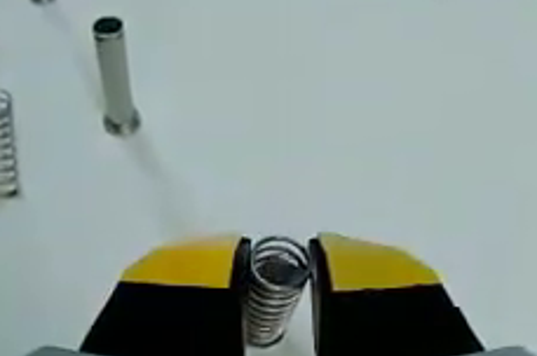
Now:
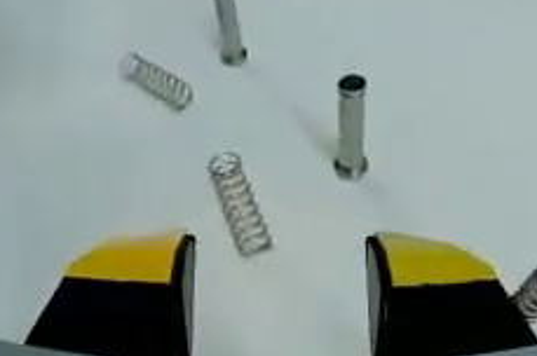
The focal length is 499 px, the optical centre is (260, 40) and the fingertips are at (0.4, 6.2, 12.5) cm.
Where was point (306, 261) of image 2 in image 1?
[52, 213]
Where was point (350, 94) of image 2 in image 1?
[105, 38]
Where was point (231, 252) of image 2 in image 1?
out of view
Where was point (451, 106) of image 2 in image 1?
[253, 73]
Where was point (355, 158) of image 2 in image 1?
[124, 112]
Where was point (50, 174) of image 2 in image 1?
out of view
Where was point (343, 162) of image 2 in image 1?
[112, 116]
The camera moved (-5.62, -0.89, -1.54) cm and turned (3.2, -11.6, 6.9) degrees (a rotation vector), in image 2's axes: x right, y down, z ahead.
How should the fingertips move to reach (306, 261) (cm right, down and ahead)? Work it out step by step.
Same point in image 1: (52, 213)
Lens distortion: too large to triangulate
Estimated depth: about 19.8 cm
Right of the camera: about 1.9 cm
Down from the camera: about 9.5 cm
From the fingertips = (right, down, depth) - fingertips = (1.9, 9.5, 19.8) - (0.4, 6.2, 12.5) = (1.5, 3.3, 7.3) cm
Would closing now pinch that exact spot? no
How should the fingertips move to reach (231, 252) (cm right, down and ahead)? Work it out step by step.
Same point in image 1: out of view, so can't triangulate
Estimated depth: about 20.5 cm
Right of the camera: about -1.3 cm
Down from the camera: about 9.4 cm
From the fingertips = (right, down, depth) - fingertips = (-1.3, 9.4, 20.5) - (0.4, 6.2, 12.5) = (-1.7, 3.2, 8.0) cm
Would closing now pinch that exact spot? no
